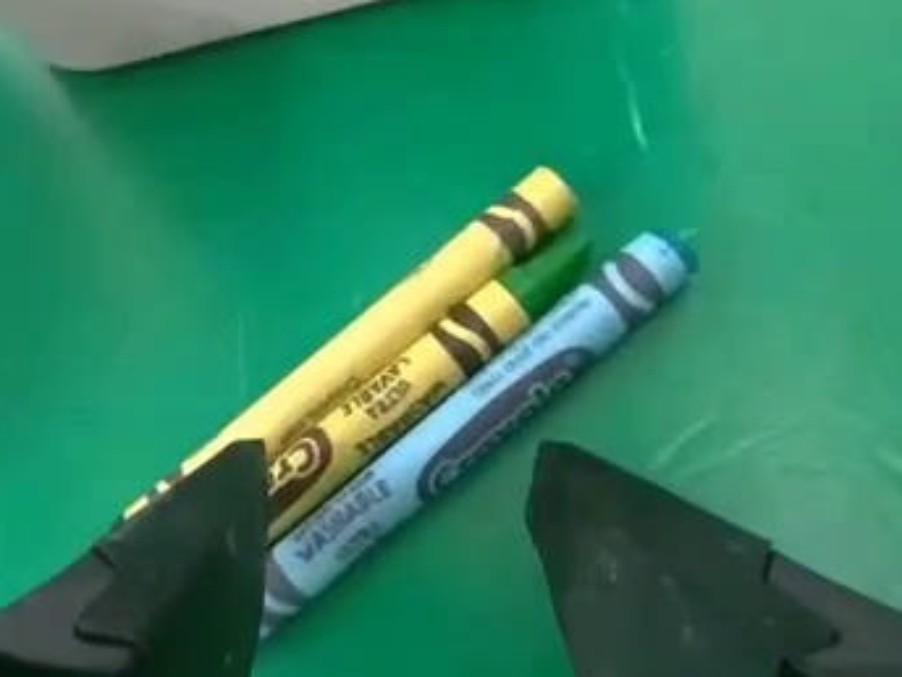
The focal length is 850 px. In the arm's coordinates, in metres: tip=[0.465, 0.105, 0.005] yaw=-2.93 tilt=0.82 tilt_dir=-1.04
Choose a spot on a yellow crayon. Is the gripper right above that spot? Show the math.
Yellow crayon: at (389, 324)
Spot straight below the gripper: (408, 478)
Gap right in the image ≈ -0.001 m
Gap up in the image ≈ 0.020 m
Image right, in the arm's axes = (cos(yaw), sin(yaw)) = (cos(-2.93), sin(-2.93)) = (-0.978, -0.210)
Image up, in the arm's axes = (-sin(yaw), cos(yaw)) = (0.210, -0.978)
Move = gap right × image right + gap up × image up = -0.001 × (-0.978, -0.210) + 0.020 × (0.210, -0.978) = (0.005, -0.019) m
Goal = tip + move = (0.465, 0.105) + (0.005, -0.019) = (0.470, 0.086) m
Length of the move = √(0.005² + (-0.019)²) = 0.01965 m
Lined up (within 0.02 m)? 0.01965 < 0.02, so yes
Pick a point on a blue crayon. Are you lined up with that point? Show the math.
Blue crayon: at (494, 426)
Spot straight below the gripper: (408, 478)
Gap right in the image ≈ 0.011 m
Gap up in the image ≈ 0.006 m
Image right, in the arm's axes = (cos(yaw), sin(yaw)) = (cos(-2.93), sin(-2.93)) = (-0.978, -0.210)
Image up, in the arm's axes = (-sin(yaw), cos(yaw)) = (0.210, -0.978)
Move = gap right × image right + gap up × image up = 0.011 × (-0.978, -0.210) + 0.006 × (0.210, -0.978) = (-0.009, -0.008) m
Goal = tip + move = (0.465, 0.105) + (-0.009, -0.008) = (0.456, 0.097) m
Length of the move = √((-0.009)² + (-0.008)²) = 0.012 m
Lined up (within 0.02 m)? 0.012 < 0.02, so yes
